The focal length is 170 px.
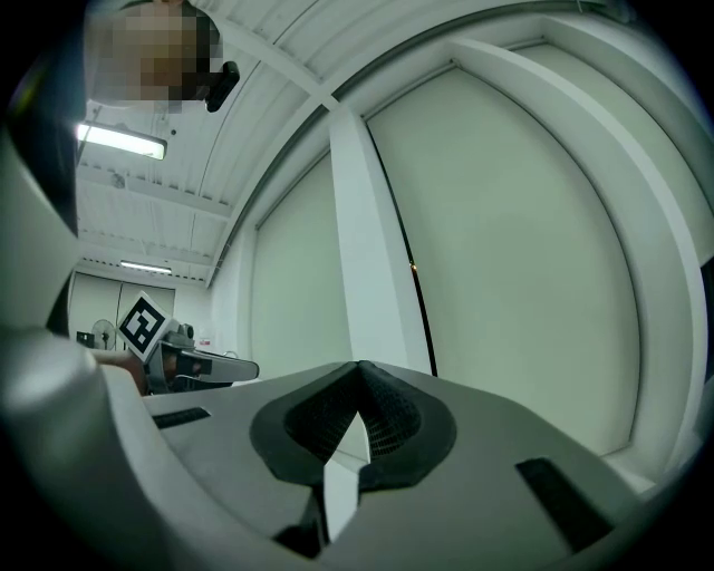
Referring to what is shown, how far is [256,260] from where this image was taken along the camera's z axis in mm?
1908

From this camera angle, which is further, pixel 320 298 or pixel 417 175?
pixel 320 298

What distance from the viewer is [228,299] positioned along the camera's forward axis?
202.3 centimetres

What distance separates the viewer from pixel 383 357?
20.54 inches

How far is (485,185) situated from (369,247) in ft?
1.763

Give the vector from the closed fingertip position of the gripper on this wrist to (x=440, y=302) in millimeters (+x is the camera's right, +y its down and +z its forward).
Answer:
(324, 29, 492)

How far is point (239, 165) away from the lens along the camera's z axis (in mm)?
1463

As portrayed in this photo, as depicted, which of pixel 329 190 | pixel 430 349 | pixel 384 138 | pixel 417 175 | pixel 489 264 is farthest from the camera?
pixel 329 190

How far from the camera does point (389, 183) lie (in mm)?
822

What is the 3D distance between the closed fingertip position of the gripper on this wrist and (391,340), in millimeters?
446

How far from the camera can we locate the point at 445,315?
57.9cm

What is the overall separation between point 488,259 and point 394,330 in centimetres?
41.7

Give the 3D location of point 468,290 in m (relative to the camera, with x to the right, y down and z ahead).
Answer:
(0.399, 0.033, 0.539)

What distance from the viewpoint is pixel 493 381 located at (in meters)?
0.429

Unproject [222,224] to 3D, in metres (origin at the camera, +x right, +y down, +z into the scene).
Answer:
(-2.242, -0.948, 2.315)

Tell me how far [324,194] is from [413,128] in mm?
741

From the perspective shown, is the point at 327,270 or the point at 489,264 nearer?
the point at 489,264

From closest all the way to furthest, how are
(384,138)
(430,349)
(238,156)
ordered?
(430,349) < (384,138) < (238,156)

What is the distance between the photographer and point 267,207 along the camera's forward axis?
1.818 m

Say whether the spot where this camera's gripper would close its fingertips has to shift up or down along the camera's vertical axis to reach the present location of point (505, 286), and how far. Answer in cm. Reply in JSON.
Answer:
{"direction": "up", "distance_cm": 3.7}

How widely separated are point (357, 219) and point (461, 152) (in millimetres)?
586

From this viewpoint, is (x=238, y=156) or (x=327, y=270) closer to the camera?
(x=327, y=270)

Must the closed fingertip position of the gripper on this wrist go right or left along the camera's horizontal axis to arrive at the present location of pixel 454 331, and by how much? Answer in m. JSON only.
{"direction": "right", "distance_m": 0.364}

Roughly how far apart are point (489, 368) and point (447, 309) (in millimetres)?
258

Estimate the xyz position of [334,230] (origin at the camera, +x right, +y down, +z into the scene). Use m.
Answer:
(-0.138, -0.316, 1.016)

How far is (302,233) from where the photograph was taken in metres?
1.249

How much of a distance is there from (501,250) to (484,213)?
0.511ft
